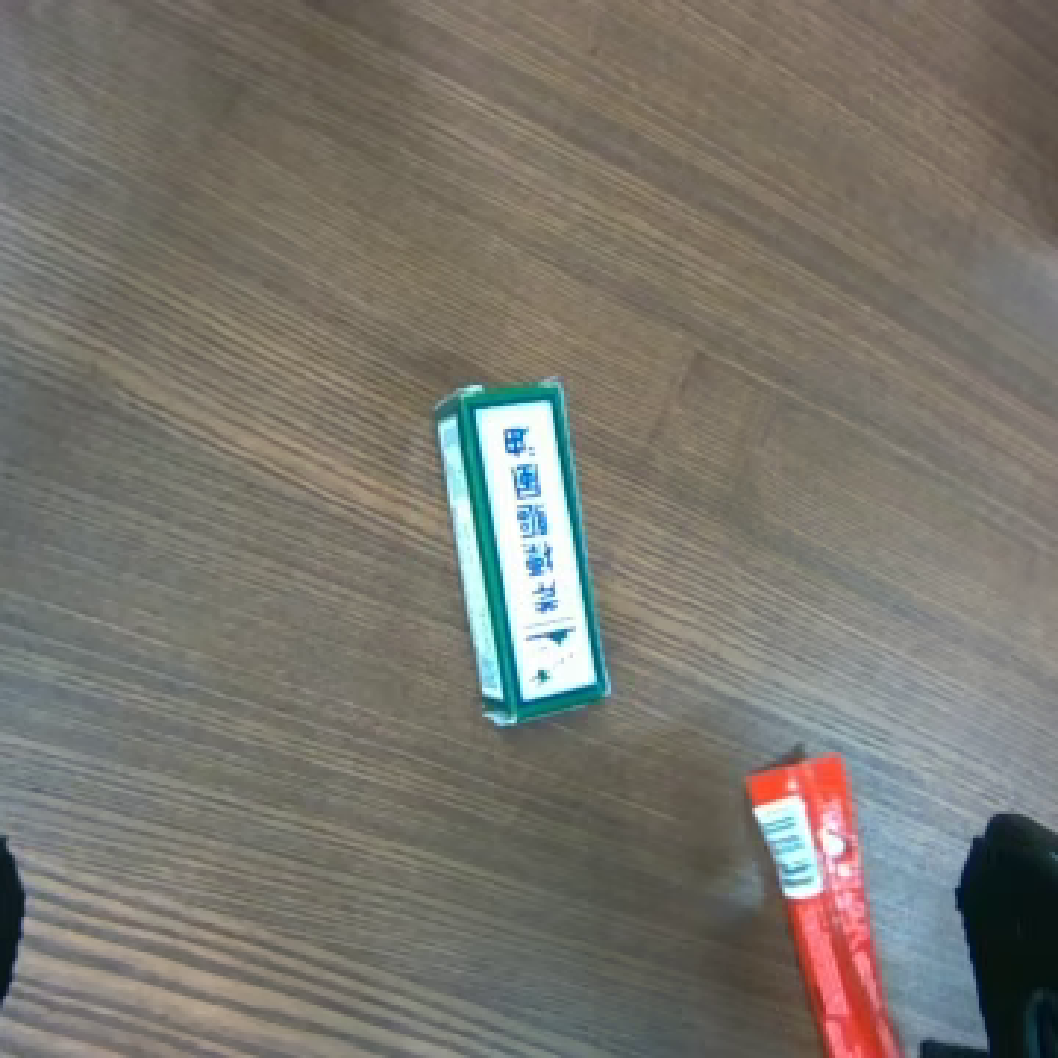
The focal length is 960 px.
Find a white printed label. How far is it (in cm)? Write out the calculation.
Position in the image: (524, 459)
Opposite edges: (514, 403), (558, 690)
Span in pixels = sqrt((558 - 514)^2 + (690 - 403)^2) = 290 px
Actual span: about 8.3 cm
Distance = focal length * actual span / span in pixels = 960 * 8.3 / 290 = 27.5 cm
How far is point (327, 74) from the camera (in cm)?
28.6
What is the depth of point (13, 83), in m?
0.26
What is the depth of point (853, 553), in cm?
34.3
